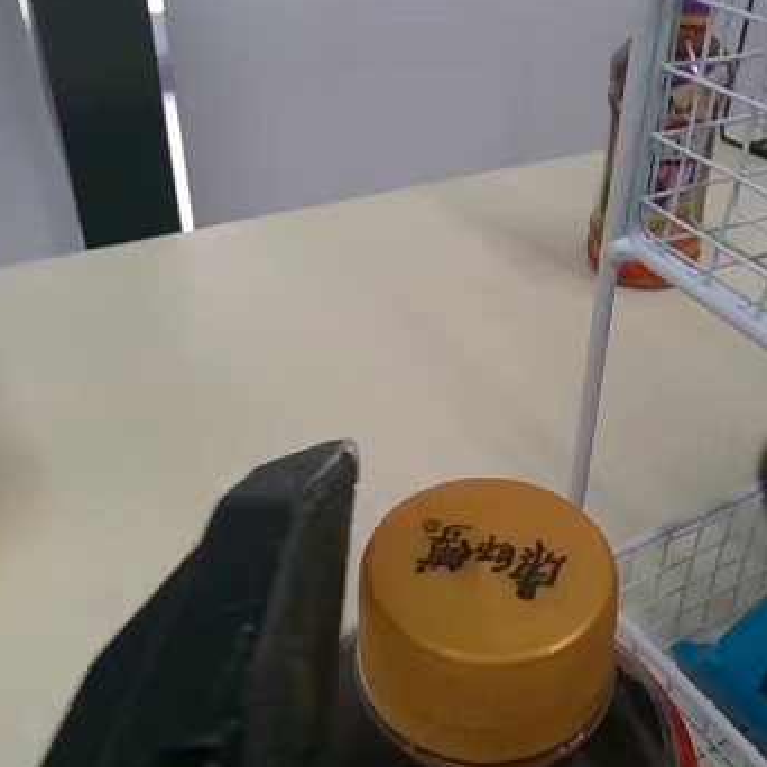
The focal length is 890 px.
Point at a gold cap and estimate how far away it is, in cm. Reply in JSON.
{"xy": [490, 579], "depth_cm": 9.3}
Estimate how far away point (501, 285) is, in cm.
47.9
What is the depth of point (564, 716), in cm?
9.2
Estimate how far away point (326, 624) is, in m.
0.091
